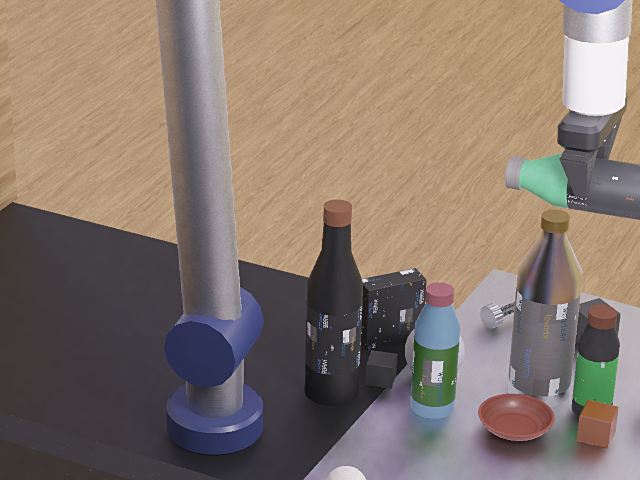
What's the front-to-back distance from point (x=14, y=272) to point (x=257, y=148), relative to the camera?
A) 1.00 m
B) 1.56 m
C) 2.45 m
C

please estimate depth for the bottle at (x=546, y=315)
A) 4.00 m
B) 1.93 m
B

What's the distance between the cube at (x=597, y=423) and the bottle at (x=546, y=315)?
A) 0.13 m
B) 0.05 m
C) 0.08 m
A

